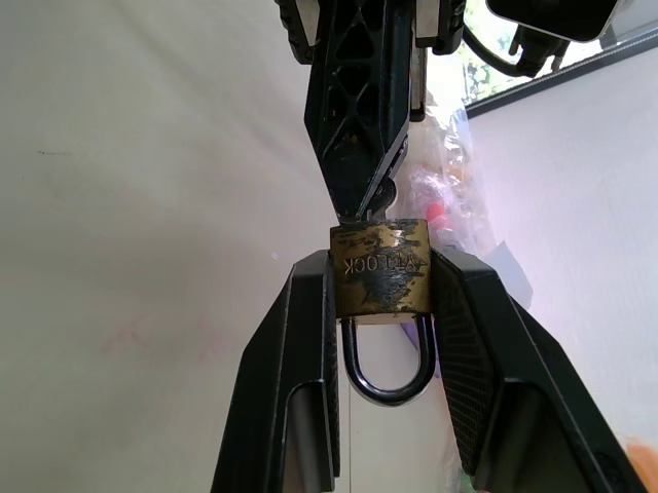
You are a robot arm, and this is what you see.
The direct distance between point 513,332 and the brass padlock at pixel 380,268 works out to 33 mm.
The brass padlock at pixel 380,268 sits 90 mm from the camera.
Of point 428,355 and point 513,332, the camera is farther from point 428,355.
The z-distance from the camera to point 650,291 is 620 mm.
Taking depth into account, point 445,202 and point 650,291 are 413 mm apart.
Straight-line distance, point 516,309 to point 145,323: 162 mm.
